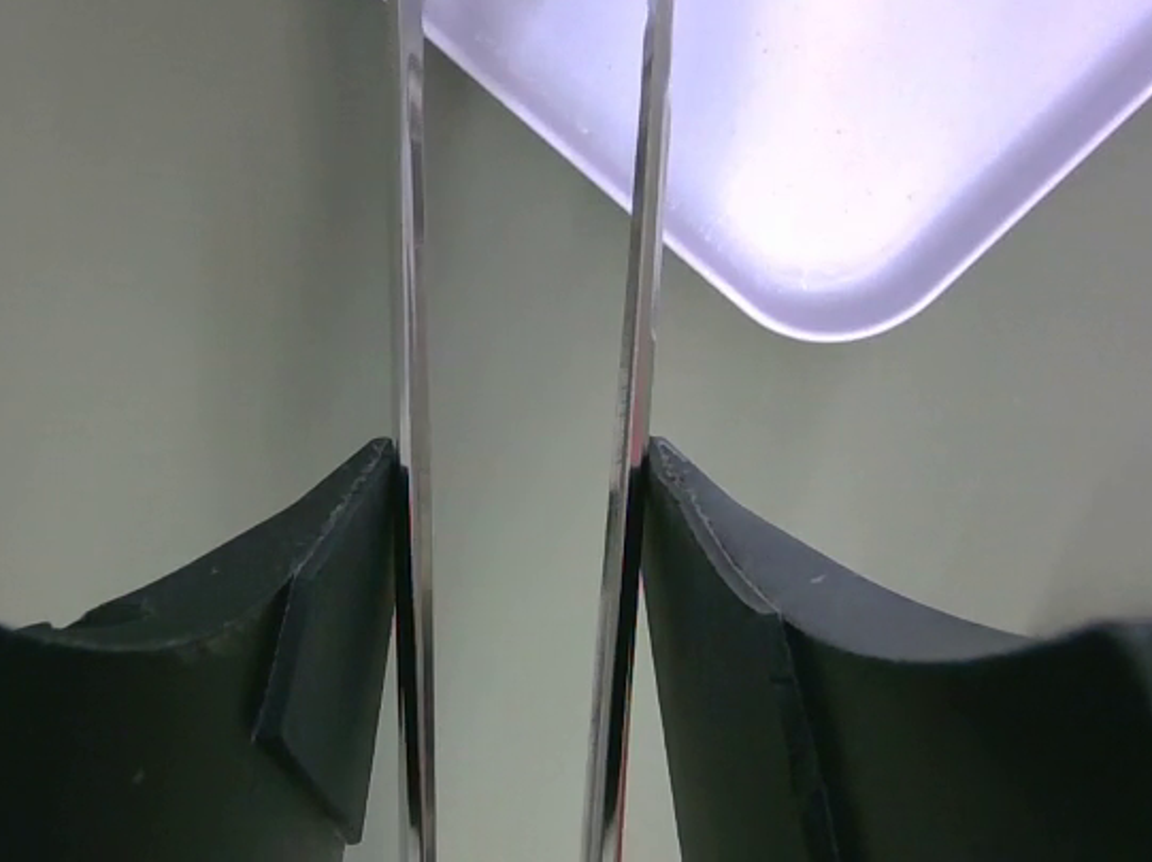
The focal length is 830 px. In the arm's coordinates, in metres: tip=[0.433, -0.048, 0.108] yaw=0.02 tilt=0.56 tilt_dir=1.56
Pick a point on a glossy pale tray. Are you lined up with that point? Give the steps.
Glossy pale tray: at (920, 22)
Going straight down, the gripper lands at: (515, 327)
Gap right in the picture ≈ 0.100 m
Gap up in the picture ≈ 0.078 m
Picture right, in the arm's axes = (cos(yaw), sin(yaw)) = (cos(0.02), sin(0.02)) = (1.000, 0.020)
Picture up, in the arm's axes = (-sin(yaw), cos(yaw)) = (-0.020, 1.000)
Move = gap right × picture right + gap up × picture up = 0.100 × (1.000, 0.020) + 0.078 × (-0.020, 1.000) = (0.098, 0.080) m
New position = tip + move = (0.433, -0.048) + (0.098, 0.080) = (0.531, 0.032) m
Length of the move = √(0.098² + 0.080²) = 0.127 m
Lined up (within 0.02 m)? 0.127 ≥ 0.02, so no
